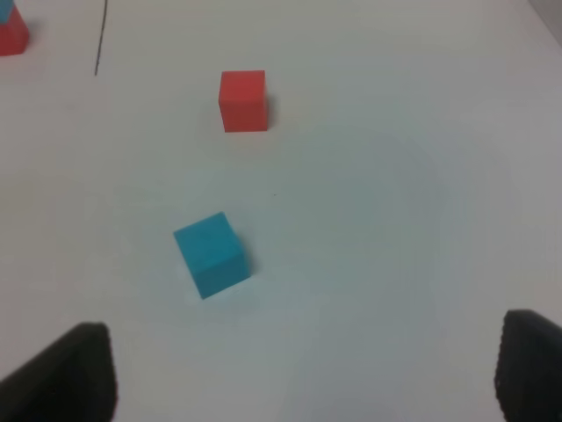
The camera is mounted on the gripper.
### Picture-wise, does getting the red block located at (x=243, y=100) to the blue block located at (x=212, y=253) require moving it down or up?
down

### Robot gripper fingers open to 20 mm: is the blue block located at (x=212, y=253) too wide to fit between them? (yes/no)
yes

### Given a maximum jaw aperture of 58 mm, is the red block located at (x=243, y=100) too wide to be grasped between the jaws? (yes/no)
no

